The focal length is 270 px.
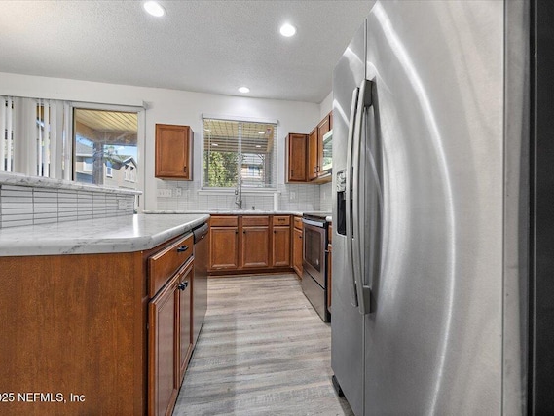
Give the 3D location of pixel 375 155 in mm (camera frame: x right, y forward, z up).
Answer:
(343, 941, 183)

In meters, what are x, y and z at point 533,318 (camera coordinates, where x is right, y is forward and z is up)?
(0.48, 0.50, -0.21)

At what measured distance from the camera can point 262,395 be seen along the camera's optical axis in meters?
1.43

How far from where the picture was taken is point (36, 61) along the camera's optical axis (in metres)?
3.53

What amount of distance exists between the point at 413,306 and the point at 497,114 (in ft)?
1.70

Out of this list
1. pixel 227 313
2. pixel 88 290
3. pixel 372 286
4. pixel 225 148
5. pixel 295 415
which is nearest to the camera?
pixel 88 290

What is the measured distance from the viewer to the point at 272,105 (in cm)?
453

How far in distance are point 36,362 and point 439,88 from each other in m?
1.27

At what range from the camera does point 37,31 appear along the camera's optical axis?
114 inches

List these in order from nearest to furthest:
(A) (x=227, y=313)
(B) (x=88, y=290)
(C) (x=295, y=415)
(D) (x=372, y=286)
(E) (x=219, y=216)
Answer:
(B) (x=88, y=290)
(D) (x=372, y=286)
(C) (x=295, y=415)
(A) (x=227, y=313)
(E) (x=219, y=216)

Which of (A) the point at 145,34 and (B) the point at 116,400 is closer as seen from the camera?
(B) the point at 116,400

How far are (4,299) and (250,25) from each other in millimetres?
2779

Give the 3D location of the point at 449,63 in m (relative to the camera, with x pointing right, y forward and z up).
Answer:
(0.39, 0.61, 0.33)

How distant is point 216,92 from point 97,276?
402cm

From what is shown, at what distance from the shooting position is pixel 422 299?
28.3 inches

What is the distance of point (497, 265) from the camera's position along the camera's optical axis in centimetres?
50

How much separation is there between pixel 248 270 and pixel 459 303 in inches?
133

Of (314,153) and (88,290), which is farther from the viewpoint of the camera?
(314,153)

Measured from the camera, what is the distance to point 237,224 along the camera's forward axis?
3.77 m

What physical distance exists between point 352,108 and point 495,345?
0.83m

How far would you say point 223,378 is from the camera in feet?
5.17

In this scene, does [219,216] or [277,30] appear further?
[219,216]

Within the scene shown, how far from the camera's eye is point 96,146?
4.22 meters
